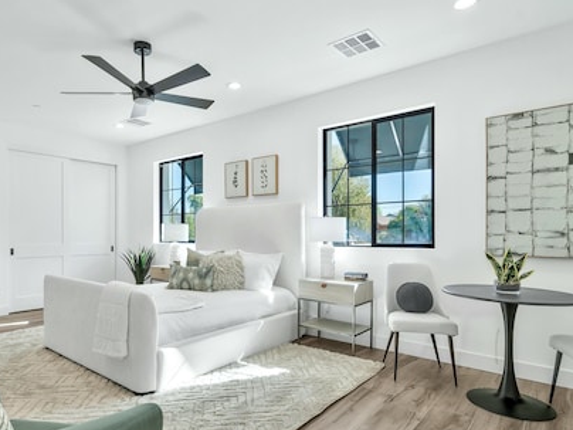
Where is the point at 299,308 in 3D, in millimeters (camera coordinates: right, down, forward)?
(120, 1021, 4225)

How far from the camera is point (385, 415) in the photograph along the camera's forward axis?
2.55 m

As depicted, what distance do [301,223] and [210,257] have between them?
1082 millimetres

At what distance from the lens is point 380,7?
2.90m

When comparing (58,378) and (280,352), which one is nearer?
(58,378)

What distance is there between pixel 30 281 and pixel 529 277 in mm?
6018

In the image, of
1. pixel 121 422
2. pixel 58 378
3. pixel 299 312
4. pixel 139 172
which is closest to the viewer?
pixel 121 422

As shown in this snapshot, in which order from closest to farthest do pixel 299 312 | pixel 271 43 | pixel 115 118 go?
pixel 271 43 → pixel 299 312 → pixel 115 118

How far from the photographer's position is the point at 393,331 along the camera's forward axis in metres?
3.24

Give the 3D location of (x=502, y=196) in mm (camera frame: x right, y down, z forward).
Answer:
(1723, -136, 3459)

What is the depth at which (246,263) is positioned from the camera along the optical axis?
4144 mm

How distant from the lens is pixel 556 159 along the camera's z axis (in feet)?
10.8

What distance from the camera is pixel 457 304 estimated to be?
3643 millimetres

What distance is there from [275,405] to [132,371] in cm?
103

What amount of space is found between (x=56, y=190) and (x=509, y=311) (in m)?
5.84

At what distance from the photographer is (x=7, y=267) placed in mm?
4960

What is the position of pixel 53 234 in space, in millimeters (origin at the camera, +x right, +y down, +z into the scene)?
(-3592, 303, 5555)

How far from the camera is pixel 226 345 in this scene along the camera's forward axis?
3188 millimetres

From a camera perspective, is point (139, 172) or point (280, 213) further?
point (139, 172)

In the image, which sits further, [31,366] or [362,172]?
[362,172]

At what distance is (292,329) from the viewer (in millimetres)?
4111

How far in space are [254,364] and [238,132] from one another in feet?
9.93

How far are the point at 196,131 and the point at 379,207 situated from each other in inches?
115
